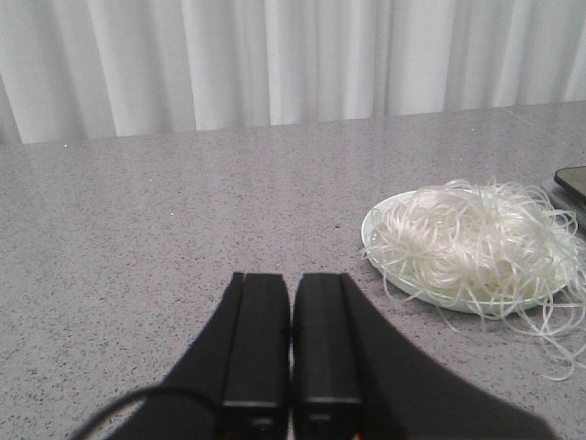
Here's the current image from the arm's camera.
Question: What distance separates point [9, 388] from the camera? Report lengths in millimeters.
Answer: 314

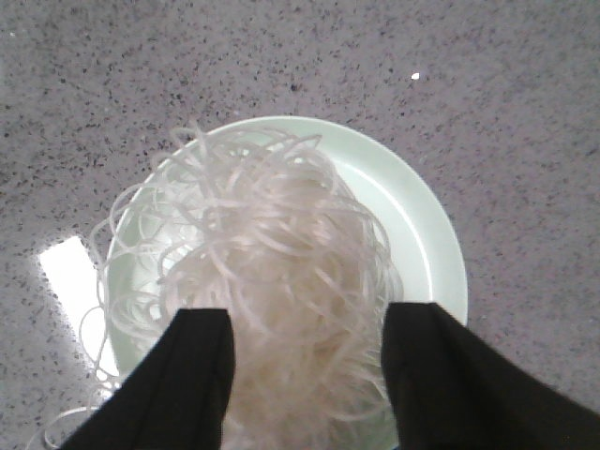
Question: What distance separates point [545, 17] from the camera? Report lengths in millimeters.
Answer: 324

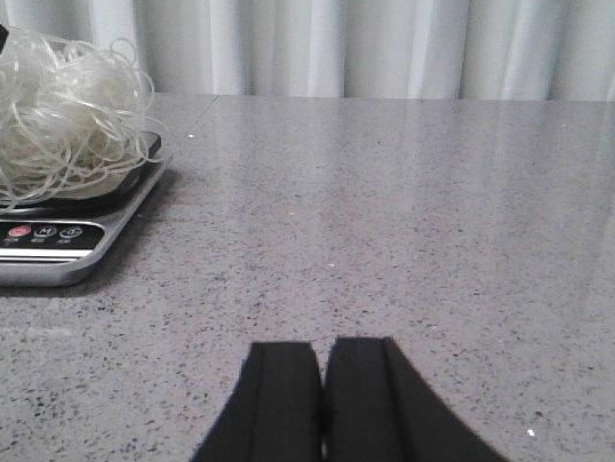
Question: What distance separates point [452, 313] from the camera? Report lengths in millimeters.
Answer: 295

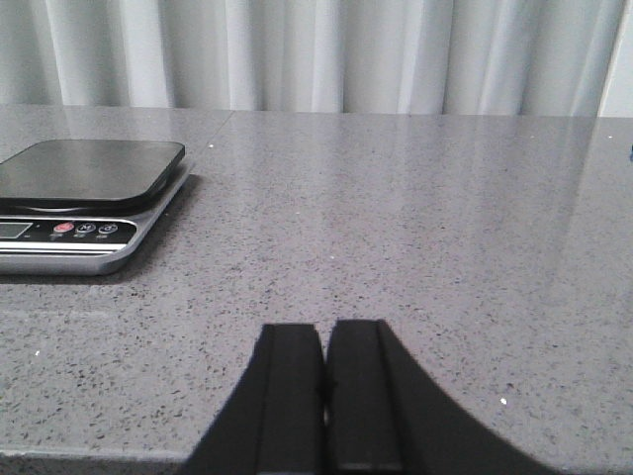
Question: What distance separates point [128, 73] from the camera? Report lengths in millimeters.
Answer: 762

